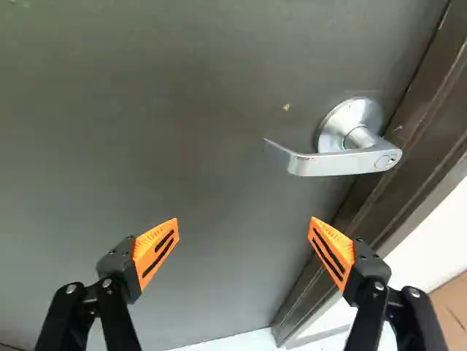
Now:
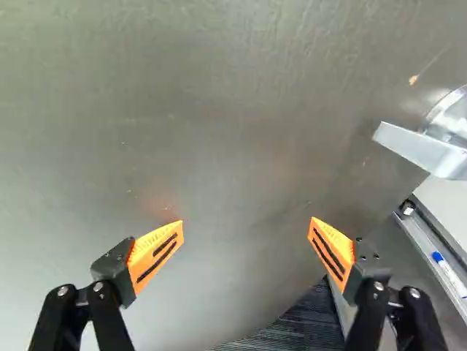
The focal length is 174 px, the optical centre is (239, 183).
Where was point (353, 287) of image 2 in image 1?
on the gripper
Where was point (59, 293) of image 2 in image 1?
on the gripper
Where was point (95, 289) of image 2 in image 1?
on the gripper
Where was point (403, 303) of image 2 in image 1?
on the gripper
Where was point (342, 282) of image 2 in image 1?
on the gripper
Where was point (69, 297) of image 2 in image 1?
on the gripper
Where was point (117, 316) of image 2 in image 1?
on the gripper
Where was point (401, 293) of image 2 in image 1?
on the gripper
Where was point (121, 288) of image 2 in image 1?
on the gripper
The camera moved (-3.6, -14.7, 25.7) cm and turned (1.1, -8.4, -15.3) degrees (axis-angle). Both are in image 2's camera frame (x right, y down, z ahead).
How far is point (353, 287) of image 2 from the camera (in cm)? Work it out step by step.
In image 1: it moves with the camera, so can't triangulate
Depth ≈ 11.4 cm
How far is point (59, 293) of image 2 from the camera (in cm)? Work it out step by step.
In image 1: it moves with the camera, so can't triangulate
Depth ≈ 9.5 cm
